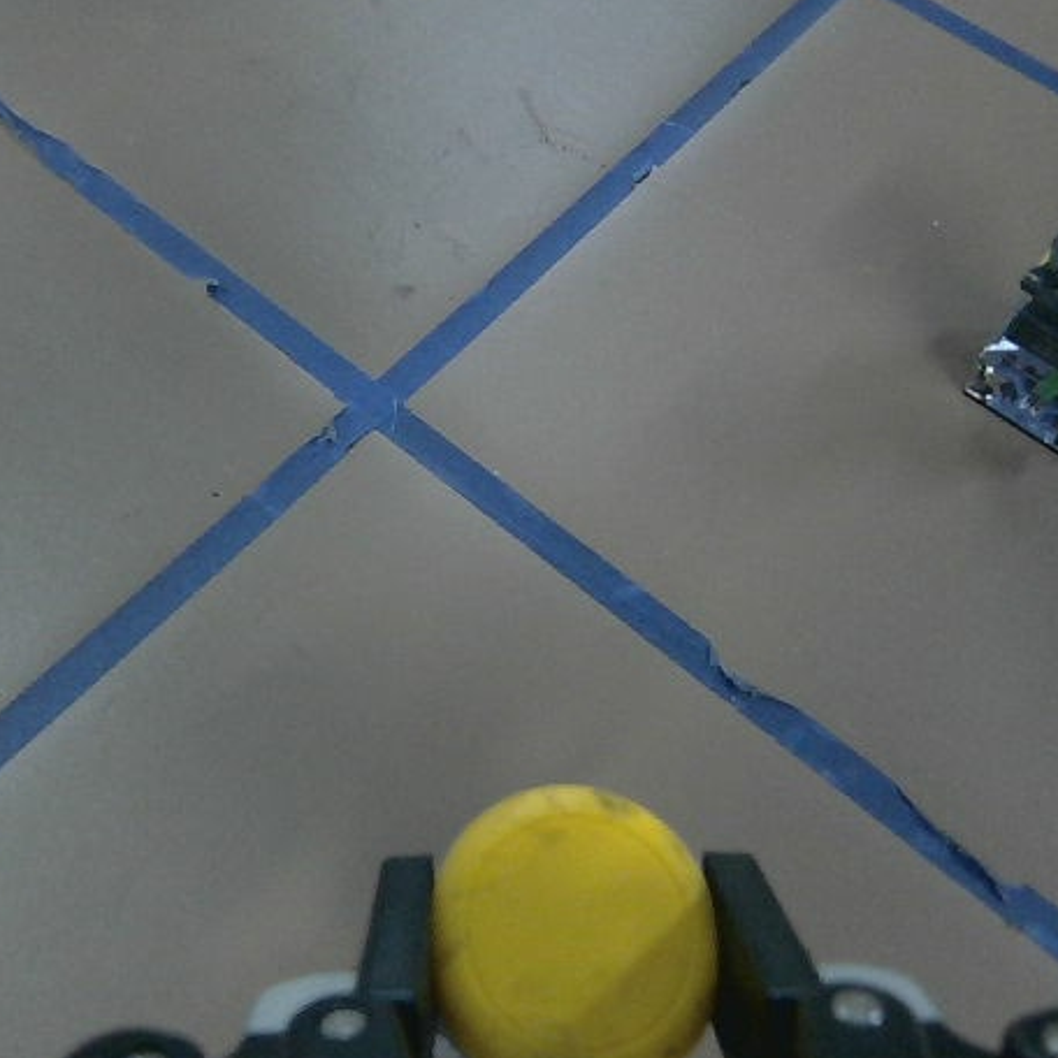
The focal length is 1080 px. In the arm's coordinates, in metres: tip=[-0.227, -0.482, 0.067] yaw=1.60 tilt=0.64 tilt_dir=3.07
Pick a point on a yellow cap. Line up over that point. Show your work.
Yellow cap: pixel (571, 901)
Where the gripper would land: (566, 924)
Offset right in the image ≈ -0.003 m
Offset up in the image ≈ -0.003 m
Image right, in the arm's axes = (cos(yaw), sin(yaw)) = (cos(1.60), sin(1.60)) = (-0.029, 1.000)
Image up, in the arm's axes = (-sin(yaw), cos(yaw)) = (-1.000, -0.029)
Move = offset right × image right + offset up × image up = -0.003 × (-0.029, 1.000) + (-0.003) × (-1.000, -0.029) = (0.003, -0.003) m
Target = tip + move = (-0.227, -0.482) + (0.003, -0.003) = (-0.224, -0.485) m
Distance to move = √(0.003² + (-0.003)²) = 0.004 m
Lined up before the move (within 0.02 m)? 0.004 < 0.02, so yes
